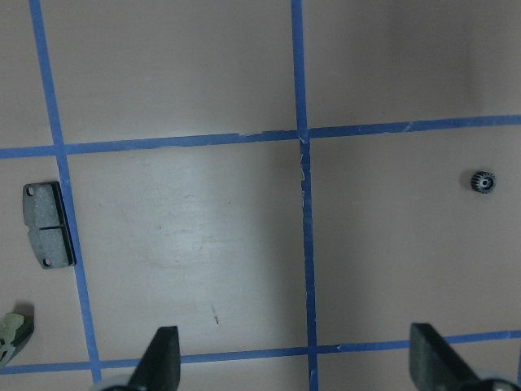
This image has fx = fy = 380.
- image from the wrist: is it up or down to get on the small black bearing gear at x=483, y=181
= up
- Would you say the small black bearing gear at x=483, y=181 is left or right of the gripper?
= right
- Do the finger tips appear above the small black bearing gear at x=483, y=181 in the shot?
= no
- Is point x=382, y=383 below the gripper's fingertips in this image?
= yes
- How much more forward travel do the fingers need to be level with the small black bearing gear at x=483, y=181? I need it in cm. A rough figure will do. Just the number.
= 23
